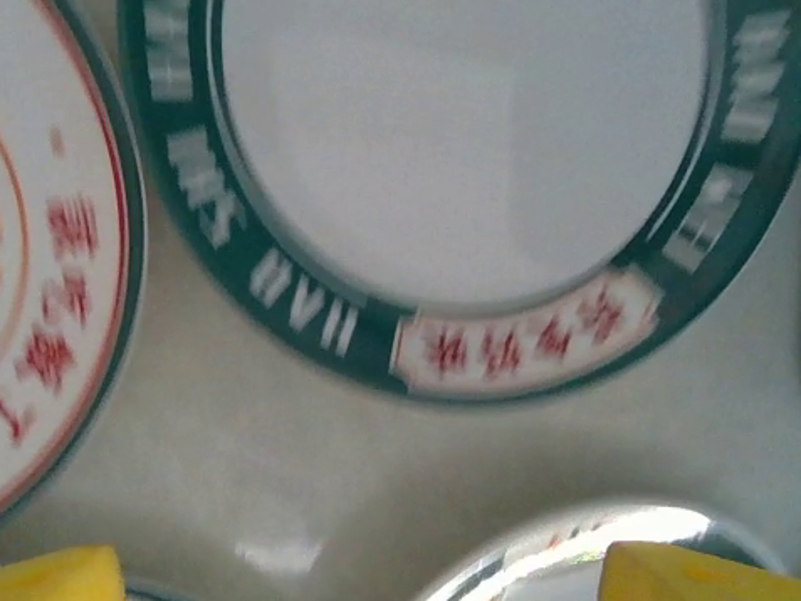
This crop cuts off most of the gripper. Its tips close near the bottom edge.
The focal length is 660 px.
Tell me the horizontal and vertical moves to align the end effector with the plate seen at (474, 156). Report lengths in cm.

right 3.2, then up 3.5

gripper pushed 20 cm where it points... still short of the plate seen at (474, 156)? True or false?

False.

